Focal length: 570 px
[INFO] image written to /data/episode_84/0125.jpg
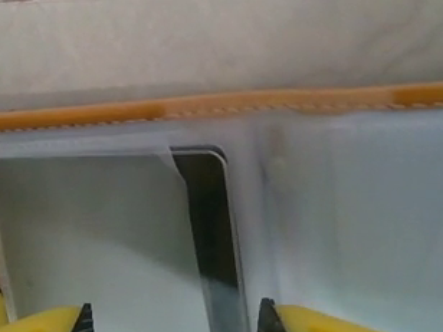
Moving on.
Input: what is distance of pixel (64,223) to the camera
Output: Approximately 11.9 cm.
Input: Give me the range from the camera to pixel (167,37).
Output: Approximately 10.9 cm.
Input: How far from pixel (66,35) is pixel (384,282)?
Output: Approximately 8.0 cm.
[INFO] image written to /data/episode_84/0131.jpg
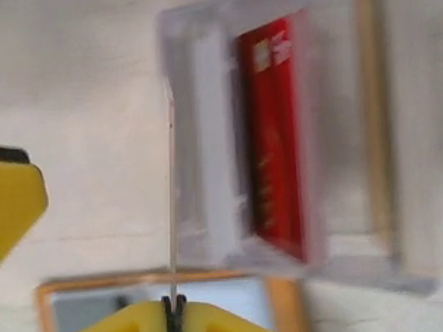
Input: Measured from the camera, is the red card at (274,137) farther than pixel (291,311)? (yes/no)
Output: No.
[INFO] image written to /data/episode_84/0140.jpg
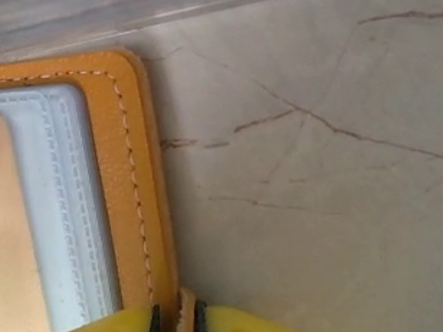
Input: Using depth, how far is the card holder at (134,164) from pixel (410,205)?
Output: Approximately 4.1 cm.
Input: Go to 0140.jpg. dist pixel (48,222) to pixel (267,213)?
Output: Approximately 3.7 cm.
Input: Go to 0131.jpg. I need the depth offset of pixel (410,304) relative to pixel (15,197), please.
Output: Approximately 7.7 cm.
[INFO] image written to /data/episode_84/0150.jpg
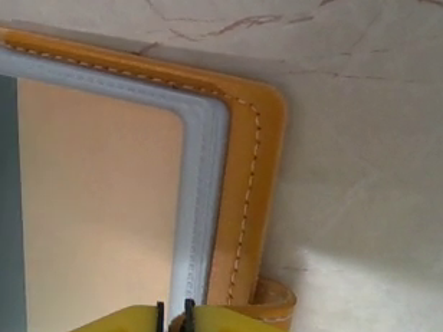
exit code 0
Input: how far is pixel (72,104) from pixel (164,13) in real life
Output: Approximately 2.7 cm.
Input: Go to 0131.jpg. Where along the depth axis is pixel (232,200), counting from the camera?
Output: Approximately 20.8 cm.
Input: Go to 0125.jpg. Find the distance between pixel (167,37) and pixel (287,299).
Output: Approximately 5.6 cm.
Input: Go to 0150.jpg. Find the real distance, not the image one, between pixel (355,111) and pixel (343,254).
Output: Approximately 2.8 cm.
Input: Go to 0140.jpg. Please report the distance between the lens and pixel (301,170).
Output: Approximately 8.5 cm.
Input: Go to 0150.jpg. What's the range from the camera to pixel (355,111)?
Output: Approximately 9.6 cm.
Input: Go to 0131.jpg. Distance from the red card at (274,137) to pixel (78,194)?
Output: Approximately 14.2 cm.
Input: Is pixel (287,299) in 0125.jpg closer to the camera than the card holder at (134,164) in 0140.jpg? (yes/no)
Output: No.
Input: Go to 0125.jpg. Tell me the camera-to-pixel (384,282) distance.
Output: Approximately 11.3 cm.
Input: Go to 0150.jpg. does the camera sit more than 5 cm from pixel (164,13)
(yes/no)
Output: Yes.
